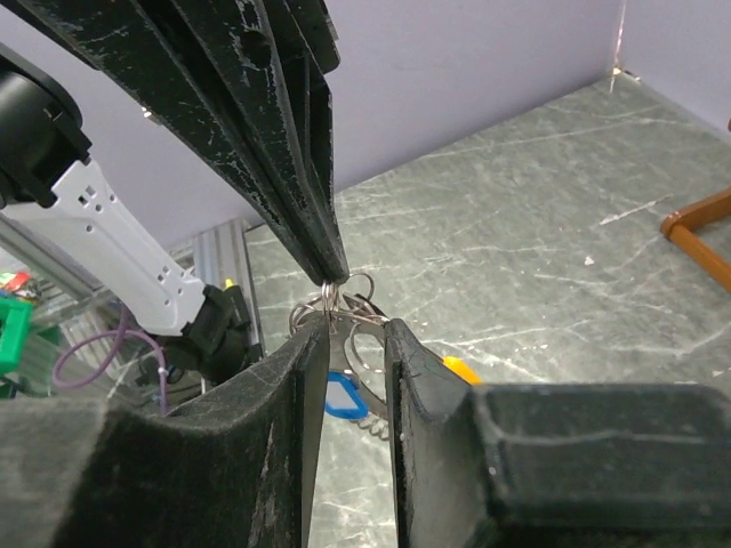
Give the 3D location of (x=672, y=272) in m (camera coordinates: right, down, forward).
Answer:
(0.354, 0.002, 0.528)

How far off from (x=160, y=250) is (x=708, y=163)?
28.01 inches

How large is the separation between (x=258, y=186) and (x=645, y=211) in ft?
1.98

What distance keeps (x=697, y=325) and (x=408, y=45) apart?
535 millimetres

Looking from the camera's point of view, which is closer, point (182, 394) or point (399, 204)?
point (182, 394)

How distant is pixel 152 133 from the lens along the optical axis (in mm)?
656

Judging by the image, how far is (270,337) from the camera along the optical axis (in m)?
0.63

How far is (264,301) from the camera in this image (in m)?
0.67

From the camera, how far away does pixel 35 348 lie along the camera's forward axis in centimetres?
77.6

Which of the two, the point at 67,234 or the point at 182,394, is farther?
the point at 182,394

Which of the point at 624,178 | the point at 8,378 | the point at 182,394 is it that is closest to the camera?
the point at 182,394

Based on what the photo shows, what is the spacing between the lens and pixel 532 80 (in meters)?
0.79

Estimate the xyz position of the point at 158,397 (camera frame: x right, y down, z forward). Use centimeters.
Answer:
(-29.1, 17.1, 60.1)

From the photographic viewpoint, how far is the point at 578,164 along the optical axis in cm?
67.1

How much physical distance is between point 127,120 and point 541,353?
635 mm

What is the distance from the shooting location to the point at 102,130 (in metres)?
0.63

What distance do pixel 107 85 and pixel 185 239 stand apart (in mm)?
285

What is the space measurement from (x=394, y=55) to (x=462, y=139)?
0.615 ft

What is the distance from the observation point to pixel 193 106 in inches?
4.76

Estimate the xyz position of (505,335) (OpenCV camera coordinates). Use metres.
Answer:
(0.157, 0.077, 0.535)

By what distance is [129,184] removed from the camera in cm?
70.1

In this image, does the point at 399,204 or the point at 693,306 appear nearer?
the point at 693,306

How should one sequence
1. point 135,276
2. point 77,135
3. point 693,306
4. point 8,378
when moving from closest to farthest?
1. point 77,135
2. point 135,276
3. point 693,306
4. point 8,378
